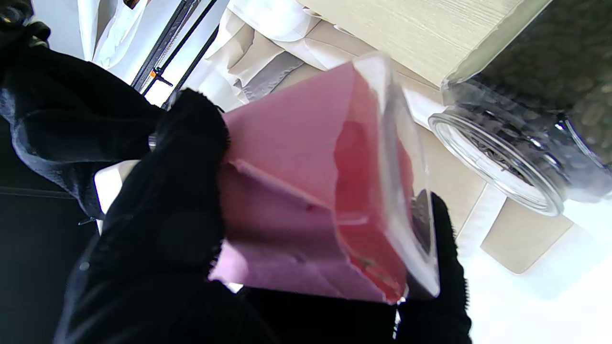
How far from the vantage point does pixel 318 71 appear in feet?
2.279

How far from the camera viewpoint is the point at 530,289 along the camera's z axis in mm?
382

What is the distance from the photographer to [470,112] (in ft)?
0.521

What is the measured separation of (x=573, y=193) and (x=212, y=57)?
1101 millimetres

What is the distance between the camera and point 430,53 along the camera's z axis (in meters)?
0.462

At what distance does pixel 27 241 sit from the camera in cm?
197.5

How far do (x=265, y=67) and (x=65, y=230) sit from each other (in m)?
2.480

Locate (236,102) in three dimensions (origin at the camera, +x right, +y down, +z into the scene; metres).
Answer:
(-0.205, -0.257, 0.897)

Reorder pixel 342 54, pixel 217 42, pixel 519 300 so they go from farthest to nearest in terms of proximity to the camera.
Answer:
pixel 217 42
pixel 342 54
pixel 519 300

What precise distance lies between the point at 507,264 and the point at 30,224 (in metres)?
2.958

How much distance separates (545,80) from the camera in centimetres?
12.6

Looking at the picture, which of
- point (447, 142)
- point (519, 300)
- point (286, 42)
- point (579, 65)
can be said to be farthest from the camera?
point (286, 42)

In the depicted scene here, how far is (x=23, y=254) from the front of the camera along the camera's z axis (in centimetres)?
191.1

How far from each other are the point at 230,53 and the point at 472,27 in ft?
2.764

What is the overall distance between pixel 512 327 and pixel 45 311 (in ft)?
8.805

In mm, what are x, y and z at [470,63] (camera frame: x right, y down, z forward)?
(109, -70, 161)

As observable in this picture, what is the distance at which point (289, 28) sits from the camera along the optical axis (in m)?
0.842

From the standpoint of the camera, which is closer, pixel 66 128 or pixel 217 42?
pixel 66 128

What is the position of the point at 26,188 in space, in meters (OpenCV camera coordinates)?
(-2.257, 0.102, 2.145)

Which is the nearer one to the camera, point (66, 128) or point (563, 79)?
point (563, 79)

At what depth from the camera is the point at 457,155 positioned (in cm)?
20.7

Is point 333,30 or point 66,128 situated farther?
point 333,30

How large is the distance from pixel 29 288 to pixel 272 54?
2.406m
